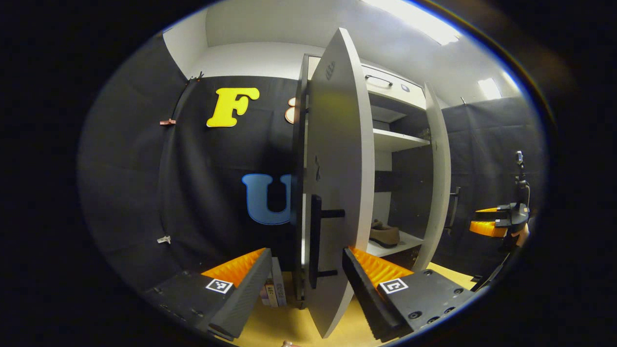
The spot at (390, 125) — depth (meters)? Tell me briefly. 0.743 m or so.
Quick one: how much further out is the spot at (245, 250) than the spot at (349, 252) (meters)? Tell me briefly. Roughly 0.626 m farther from the camera.
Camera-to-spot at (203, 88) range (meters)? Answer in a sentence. It's 0.711 m away.
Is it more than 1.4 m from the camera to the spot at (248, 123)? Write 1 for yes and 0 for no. 0
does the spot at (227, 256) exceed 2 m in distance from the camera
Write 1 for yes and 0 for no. 0
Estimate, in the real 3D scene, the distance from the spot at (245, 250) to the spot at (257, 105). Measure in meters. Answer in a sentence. My estimate is 0.977 m.
